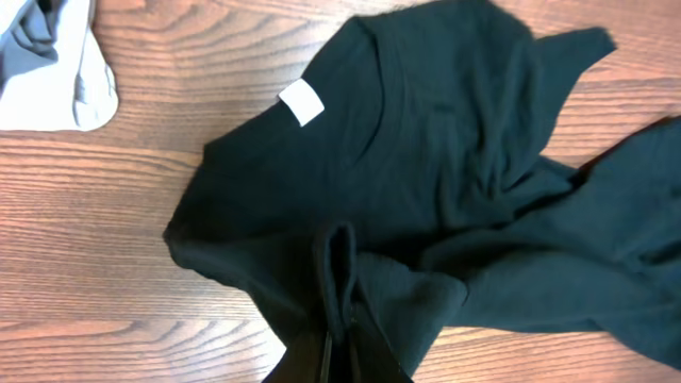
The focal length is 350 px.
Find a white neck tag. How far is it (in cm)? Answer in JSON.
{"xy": [299, 96], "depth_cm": 30.4}
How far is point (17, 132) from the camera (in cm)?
27.6
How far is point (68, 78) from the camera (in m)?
0.244
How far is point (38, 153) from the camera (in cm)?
28.1
